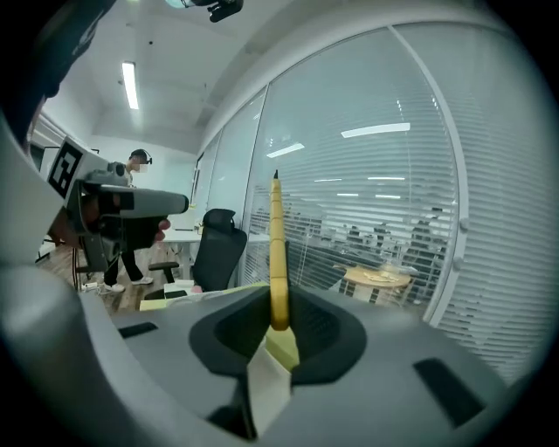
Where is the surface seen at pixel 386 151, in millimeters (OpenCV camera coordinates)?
(356, -237, 339)

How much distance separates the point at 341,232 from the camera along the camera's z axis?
45.5cm

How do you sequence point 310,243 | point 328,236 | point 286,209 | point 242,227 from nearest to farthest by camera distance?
1. point 328,236
2. point 310,243
3. point 286,209
4. point 242,227

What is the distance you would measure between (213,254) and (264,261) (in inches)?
16.43

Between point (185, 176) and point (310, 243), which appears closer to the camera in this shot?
point (310, 243)

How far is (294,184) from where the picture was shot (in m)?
0.623

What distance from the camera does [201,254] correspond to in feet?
3.194

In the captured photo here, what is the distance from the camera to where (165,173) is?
2460 mm

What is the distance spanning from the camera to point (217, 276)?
834 mm

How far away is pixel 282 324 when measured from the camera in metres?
0.089

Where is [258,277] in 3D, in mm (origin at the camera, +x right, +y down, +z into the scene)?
(-133, 352, 804)

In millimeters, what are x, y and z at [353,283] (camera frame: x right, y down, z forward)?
(259, 216, 407)

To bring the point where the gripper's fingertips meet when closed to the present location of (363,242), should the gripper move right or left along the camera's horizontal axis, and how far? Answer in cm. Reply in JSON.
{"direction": "right", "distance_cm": 28.7}

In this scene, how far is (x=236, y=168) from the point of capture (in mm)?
1083

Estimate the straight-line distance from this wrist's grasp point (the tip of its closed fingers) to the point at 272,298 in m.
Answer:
0.012

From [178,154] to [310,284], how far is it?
386.2 cm

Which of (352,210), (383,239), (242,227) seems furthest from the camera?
(242,227)

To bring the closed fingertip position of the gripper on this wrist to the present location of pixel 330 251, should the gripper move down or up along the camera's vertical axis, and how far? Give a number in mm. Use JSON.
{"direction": "down", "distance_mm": 57}

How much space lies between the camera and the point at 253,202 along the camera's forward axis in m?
0.870

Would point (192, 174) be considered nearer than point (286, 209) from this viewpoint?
No

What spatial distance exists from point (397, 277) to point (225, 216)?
96.7 centimetres

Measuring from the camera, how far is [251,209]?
88.6cm

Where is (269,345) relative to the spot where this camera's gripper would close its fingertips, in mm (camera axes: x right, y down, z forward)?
(-23, 300, 191)

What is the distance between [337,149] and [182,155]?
3.717m

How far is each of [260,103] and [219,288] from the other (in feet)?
5.017

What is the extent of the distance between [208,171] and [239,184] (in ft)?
4.180
